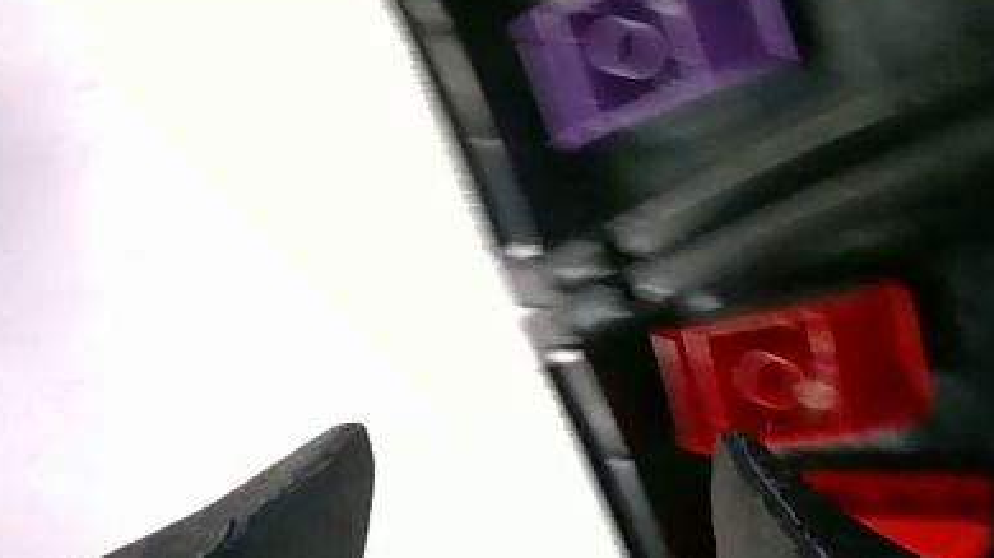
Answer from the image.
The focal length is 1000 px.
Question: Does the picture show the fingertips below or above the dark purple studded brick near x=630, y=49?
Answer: Below.

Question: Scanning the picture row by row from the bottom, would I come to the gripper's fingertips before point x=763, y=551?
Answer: No.

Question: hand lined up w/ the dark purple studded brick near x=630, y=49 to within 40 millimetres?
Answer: Yes.

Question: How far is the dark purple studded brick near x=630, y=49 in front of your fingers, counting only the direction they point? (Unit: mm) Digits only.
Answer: 119

